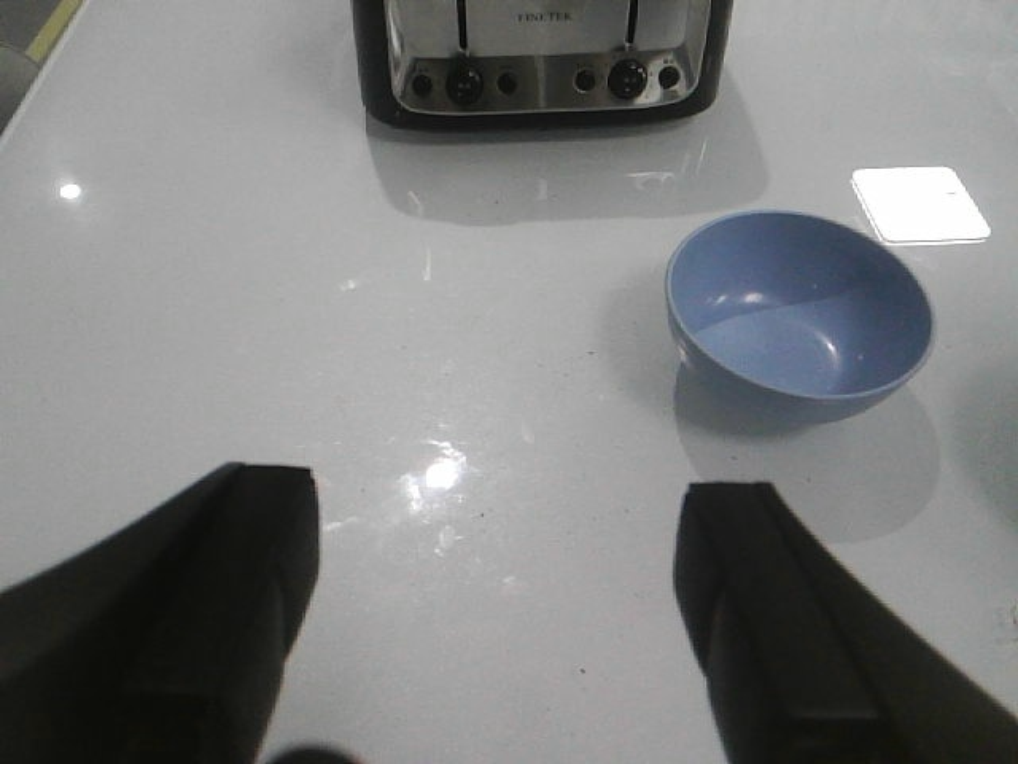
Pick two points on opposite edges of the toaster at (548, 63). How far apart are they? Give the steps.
True size ≈ 25.9 cm
Endpoints: (358, 63), (721, 63)
Apparent size = 721 − 358 = 363 px
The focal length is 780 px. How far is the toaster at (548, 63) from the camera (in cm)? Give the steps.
Distance from the camera = focal length × true size ÷ apparent size = 780 × 25.9 ÷ 363 = 55.7 cm
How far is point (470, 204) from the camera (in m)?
0.543
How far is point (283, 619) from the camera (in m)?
0.098
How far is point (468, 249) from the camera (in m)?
0.514
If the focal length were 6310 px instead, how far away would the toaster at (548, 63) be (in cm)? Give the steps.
Distance from the camera = focal length × true size ÷ apparent size = 6310 × 25.9 ÷ 363 = 450.2 cm
